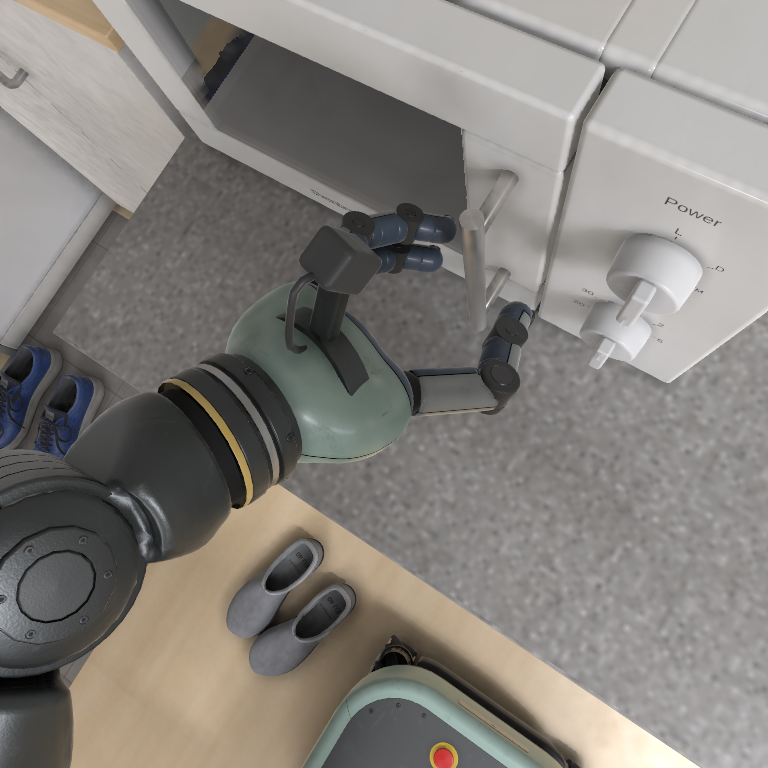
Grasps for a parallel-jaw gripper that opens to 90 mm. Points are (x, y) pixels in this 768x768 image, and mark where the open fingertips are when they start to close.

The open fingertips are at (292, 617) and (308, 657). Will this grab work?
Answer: Yes

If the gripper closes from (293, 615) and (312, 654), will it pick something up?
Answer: Yes

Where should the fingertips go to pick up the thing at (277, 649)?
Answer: [[296, 612], [314, 651]]

